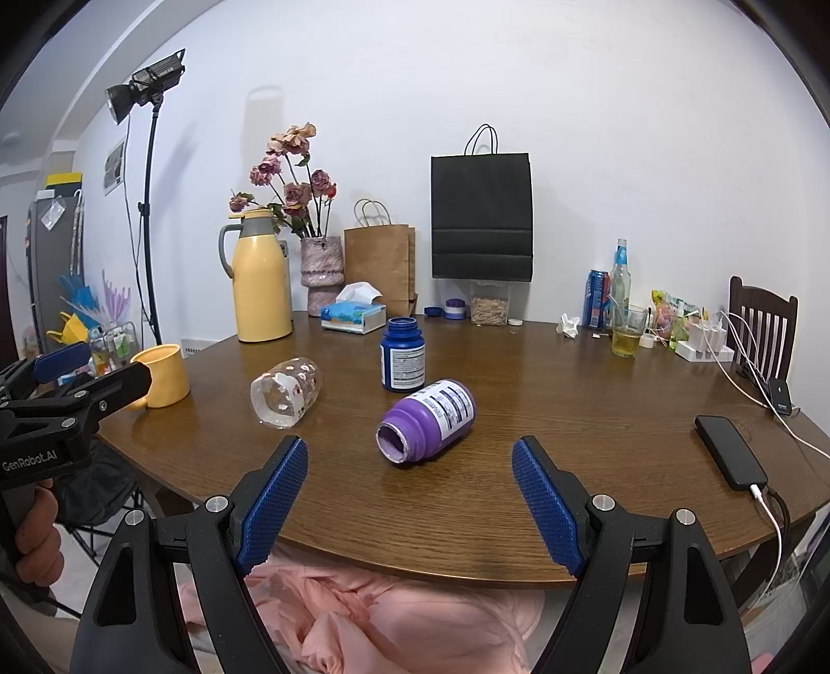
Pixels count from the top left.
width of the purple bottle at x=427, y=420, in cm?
6.3 centimetres
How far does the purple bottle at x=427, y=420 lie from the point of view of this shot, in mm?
283 millimetres
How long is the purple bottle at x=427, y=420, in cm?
10.9 centimetres
